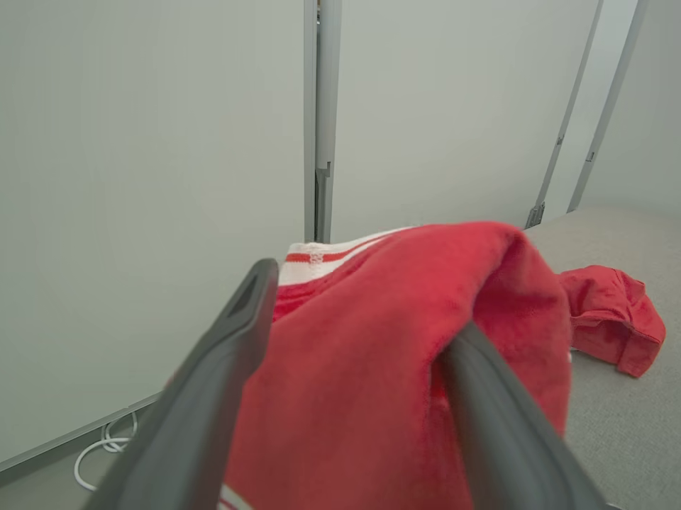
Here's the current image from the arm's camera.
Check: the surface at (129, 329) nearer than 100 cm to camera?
Yes.
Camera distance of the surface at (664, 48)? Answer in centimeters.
~96.9 cm.
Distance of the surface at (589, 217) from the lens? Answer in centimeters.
~94.5 cm.
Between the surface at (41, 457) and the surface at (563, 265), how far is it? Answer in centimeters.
~107.8 cm.
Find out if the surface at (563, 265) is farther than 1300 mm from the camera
No.
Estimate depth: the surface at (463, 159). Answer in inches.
~39.6 in.
